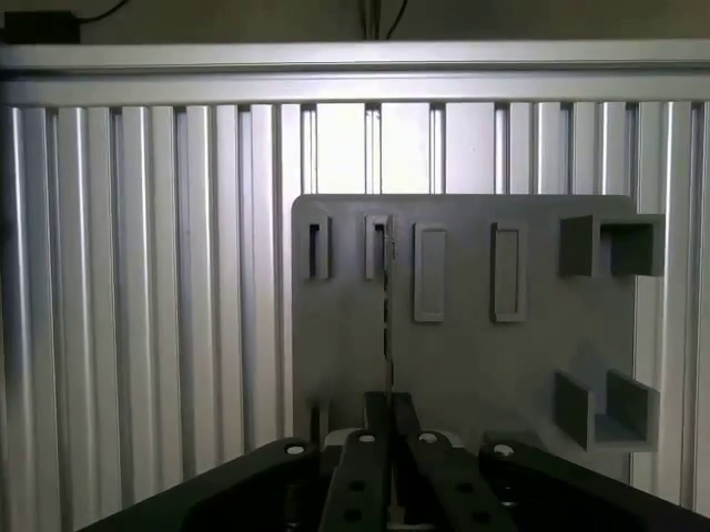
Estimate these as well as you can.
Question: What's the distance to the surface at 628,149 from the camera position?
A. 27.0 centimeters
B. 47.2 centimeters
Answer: A.

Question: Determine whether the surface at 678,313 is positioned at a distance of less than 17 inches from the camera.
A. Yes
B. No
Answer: A.

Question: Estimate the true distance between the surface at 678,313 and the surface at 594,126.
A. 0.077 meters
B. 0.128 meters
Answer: B.

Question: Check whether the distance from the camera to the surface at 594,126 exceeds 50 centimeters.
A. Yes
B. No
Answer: B.

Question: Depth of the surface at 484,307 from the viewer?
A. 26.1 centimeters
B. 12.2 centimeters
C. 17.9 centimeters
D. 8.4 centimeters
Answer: A.

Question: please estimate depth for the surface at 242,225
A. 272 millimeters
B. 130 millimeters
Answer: A.

